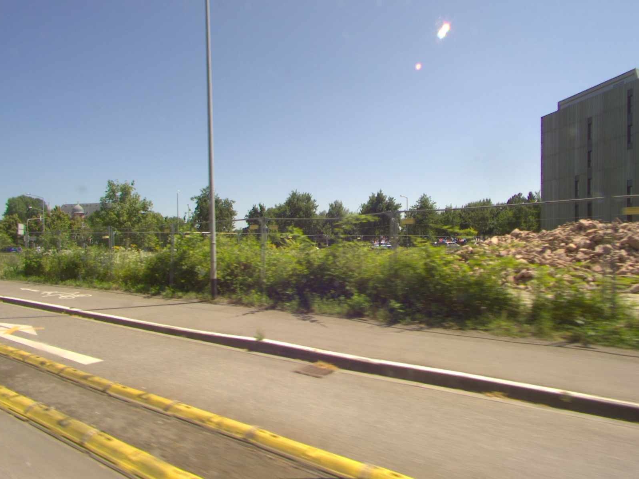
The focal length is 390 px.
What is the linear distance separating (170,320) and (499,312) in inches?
240

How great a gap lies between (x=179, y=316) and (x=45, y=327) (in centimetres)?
241

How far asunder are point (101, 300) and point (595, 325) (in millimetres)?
10722

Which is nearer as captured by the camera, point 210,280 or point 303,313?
point 303,313

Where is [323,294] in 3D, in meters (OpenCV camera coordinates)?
(0.08, 1.17, 8.64)

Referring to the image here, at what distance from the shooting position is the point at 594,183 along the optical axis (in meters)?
61.9

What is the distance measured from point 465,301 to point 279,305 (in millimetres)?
4021

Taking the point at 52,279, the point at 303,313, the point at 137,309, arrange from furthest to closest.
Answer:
1. the point at 52,279
2. the point at 137,309
3. the point at 303,313

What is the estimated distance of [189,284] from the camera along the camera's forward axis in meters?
11.1

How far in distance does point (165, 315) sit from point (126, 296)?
341 centimetres

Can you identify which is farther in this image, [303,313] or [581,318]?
[303,313]

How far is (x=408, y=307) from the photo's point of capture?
744cm

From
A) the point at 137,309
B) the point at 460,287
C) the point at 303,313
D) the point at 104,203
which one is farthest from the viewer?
the point at 104,203

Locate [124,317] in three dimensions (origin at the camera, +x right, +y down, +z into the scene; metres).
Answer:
(-4.02, 1.56, 8.11)

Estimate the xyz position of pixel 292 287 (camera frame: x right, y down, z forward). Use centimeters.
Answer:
(-64, 109, 919)

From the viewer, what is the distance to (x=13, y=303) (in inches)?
424

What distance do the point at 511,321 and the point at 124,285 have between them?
36.3ft

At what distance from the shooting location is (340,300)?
836 centimetres

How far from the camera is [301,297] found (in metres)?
8.86

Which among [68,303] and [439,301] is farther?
[68,303]

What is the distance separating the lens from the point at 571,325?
593 centimetres

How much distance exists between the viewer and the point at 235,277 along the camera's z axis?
1034cm

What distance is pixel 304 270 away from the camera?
922 cm
